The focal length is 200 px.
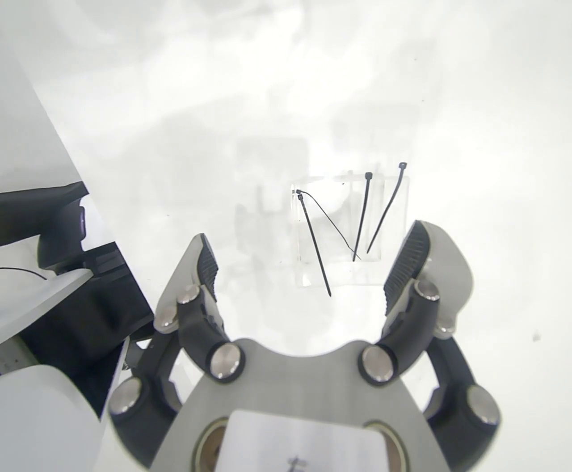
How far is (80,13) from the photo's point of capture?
0.16 metres

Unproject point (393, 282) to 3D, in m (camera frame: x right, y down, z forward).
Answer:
(0.042, 0.029, 0.094)

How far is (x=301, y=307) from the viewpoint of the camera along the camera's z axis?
22.0cm

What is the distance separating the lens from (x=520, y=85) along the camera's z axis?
173mm

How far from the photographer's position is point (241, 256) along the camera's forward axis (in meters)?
0.21

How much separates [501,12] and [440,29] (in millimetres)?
51

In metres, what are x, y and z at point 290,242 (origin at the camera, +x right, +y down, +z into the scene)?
(-0.013, 0.023, 0.205)

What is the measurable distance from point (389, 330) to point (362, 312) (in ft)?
0.55

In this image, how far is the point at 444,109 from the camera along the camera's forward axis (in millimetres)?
178

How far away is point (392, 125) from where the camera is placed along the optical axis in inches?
7.15

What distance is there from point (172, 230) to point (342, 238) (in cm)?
17.4

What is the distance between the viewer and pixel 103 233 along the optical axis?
0.53 m

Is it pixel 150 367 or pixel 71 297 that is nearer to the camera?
pixel 150 367

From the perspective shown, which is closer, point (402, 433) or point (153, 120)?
point (402, 433)

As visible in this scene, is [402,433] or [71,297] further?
[71,297]

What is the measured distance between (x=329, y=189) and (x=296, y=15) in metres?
0.15

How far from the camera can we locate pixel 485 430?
5.4 cm
